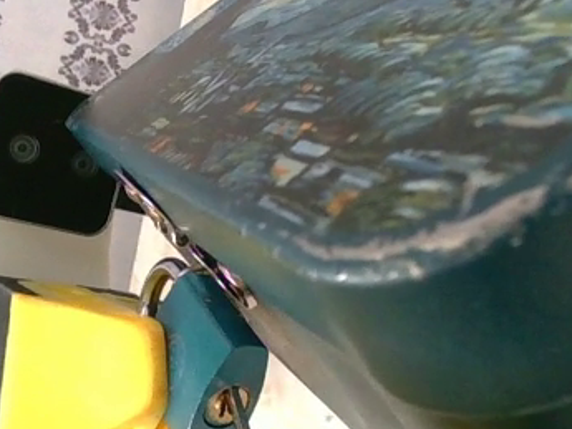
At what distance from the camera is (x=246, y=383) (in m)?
0.110

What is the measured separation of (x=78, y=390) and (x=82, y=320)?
13mm

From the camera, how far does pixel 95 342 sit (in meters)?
0.120

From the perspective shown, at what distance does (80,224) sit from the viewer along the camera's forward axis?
19.5 centimetres

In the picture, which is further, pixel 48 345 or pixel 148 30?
pixel 148 30

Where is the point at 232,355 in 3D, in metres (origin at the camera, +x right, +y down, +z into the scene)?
(-0.009, 0.023, 0.105)

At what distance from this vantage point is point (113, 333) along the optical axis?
12.0 cm

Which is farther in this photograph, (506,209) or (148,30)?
(148,30)

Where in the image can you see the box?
(453, 73)

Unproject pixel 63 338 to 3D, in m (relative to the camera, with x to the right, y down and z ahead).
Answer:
(-0.042, 0.023, 0.121)

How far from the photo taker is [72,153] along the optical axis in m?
0.191

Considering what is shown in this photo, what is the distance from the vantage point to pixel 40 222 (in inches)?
7.43

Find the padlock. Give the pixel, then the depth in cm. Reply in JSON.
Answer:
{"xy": [209, 351], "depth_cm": 10.8}

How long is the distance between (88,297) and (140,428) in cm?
4.2

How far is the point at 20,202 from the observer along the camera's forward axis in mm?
185

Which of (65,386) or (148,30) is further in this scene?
(148,30)

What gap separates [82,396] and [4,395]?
16mm

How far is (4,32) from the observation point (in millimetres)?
659

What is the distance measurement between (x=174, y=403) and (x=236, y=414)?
0.011 m
